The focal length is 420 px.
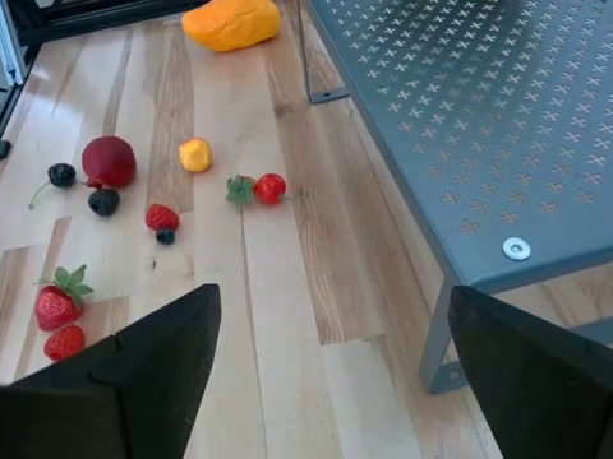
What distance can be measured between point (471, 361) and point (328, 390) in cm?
17.5

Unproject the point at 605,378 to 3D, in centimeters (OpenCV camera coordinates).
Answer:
(4.4, 2.2, 6.2)

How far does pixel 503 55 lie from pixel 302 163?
19.8cm

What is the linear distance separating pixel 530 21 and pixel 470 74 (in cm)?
6.1

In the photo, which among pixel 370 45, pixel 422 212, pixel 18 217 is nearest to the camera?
pixel 422 212

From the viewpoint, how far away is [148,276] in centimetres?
32.6

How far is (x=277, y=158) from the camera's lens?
0.389 metres

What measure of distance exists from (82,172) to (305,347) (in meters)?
0.298

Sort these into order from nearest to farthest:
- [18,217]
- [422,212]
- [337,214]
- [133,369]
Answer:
[133,369] < [422,212] < [337,214] < [18,217]

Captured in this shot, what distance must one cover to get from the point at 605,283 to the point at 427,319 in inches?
4.75

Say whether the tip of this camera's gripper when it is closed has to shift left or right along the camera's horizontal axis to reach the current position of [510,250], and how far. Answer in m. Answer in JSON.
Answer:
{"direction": "right", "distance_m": 0.064}

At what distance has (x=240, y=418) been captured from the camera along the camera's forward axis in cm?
25.1

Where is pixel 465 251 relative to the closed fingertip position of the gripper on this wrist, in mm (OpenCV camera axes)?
(48, -11, 42)

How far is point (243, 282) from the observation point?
311mm

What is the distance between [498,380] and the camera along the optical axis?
0.085 meters

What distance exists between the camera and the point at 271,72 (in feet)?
1.581

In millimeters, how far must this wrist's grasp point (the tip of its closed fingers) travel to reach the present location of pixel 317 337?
176

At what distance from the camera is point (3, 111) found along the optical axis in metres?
0.507

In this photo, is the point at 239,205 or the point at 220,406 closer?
the point at 220,406

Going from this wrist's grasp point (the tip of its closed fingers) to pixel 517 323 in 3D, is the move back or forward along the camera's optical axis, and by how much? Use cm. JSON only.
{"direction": "back", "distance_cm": 2.6}

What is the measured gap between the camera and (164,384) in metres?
0.073

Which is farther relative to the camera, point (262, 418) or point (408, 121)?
point (262, 418)

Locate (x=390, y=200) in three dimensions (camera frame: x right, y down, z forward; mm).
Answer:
(68, -23, 341)

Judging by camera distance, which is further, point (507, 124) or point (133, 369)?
point (507, 124)

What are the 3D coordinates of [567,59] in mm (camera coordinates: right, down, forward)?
(130, -85, 209)

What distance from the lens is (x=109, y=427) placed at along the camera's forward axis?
0.187 ft

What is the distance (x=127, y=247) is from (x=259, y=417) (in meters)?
0.184
